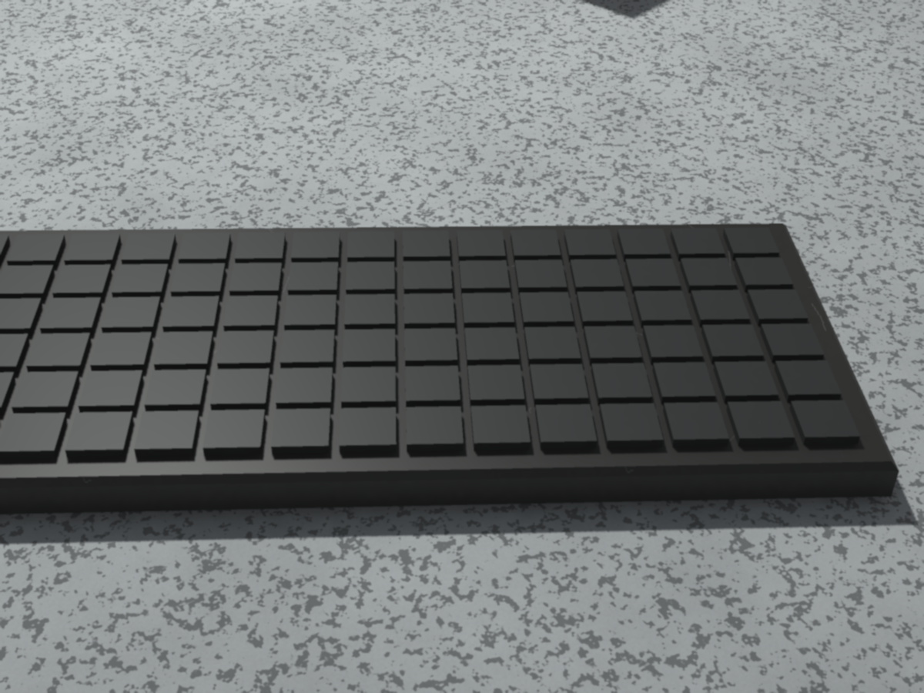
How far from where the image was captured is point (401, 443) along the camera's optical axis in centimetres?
36.3

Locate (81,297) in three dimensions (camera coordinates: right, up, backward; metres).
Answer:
(-0.124, 0.016, -0.415)

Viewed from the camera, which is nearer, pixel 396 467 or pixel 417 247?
pixel 396 467

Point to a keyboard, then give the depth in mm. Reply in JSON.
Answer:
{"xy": [421, 369], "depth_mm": 386}

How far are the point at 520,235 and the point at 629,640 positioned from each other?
167 millimetres

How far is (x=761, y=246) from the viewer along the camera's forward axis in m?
0.443

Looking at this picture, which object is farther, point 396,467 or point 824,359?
point 824,359

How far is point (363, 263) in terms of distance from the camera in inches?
16.93

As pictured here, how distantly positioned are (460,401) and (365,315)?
51mm

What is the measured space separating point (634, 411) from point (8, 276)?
210 millimetres

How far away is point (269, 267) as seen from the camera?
42.7 cm

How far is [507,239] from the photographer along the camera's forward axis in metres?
0.449

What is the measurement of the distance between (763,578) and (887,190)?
0.736 ft

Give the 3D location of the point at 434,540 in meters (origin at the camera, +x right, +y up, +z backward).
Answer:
(-0.008, -0.054, -0.353)

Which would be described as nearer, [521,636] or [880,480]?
[521,636]

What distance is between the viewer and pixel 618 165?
1.707ft

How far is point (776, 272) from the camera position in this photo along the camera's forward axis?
431 mm

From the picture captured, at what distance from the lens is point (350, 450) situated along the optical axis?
35.9 cm
